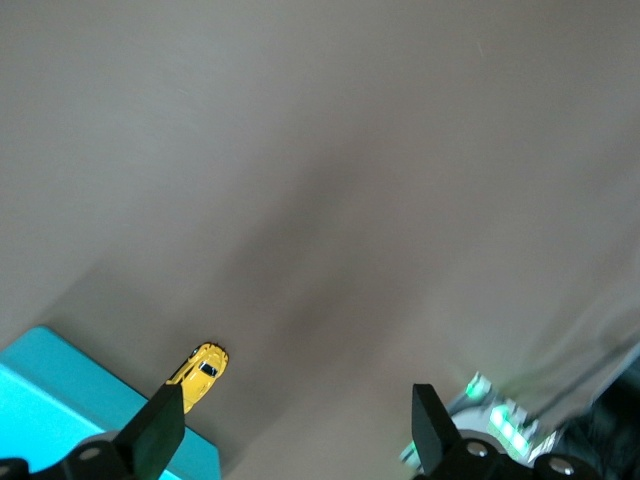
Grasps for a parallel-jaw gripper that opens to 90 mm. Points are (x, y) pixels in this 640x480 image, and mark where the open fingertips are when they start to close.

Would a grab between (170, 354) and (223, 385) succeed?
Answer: Yes

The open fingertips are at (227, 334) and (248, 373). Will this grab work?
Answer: No

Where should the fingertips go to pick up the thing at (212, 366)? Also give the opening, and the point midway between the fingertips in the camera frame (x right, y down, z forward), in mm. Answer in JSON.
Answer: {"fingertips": [[175, 353], [220, 384]], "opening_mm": 76, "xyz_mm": [-166, 167, 515]}

